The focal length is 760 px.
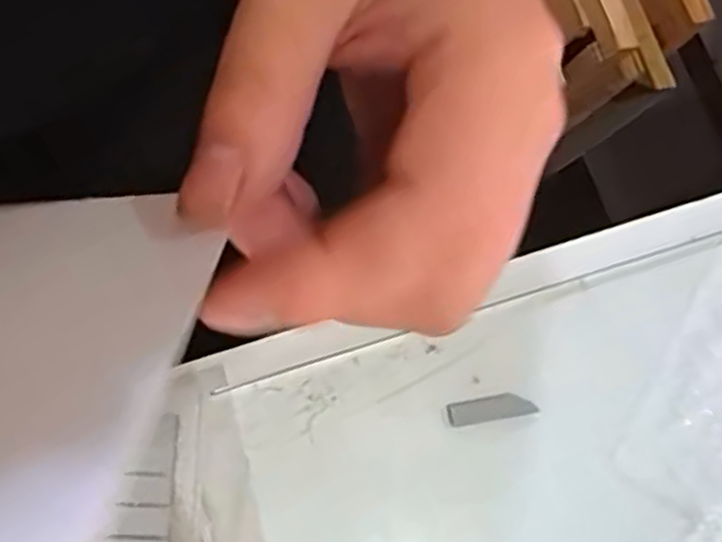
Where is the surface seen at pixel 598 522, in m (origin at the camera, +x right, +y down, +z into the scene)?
(0.074, 0.080, 0.249)

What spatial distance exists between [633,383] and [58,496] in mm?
204

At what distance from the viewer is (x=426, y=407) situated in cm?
25.2

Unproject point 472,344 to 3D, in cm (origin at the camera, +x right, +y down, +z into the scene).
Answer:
(3.6, 2.4, 25.7)

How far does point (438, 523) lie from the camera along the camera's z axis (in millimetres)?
247

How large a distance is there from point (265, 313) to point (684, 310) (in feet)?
0.598

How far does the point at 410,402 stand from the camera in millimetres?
252

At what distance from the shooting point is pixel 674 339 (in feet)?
0.861

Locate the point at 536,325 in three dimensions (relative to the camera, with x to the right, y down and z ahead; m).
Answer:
(0.058, 0.018, 0.262)

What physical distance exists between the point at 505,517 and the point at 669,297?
93mm

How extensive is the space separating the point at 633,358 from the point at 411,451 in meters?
0.081

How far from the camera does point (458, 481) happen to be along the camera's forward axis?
25.0 cm

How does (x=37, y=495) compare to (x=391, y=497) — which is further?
(x=391, y=497)

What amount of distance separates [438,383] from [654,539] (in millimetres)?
81

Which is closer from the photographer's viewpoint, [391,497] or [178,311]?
[178,311]

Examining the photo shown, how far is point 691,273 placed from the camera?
26.7cm

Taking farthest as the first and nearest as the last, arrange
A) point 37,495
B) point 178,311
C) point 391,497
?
1. point 391,497
2. point 178,311
3. point 37,495

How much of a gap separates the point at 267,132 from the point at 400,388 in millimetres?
131

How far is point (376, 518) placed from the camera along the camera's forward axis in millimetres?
244

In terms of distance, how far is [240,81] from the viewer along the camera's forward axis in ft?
0.479

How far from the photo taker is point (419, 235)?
12.8 centimetres

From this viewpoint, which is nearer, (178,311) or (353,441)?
(178,311)

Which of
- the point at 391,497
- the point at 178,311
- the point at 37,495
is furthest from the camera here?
the point at 391,497
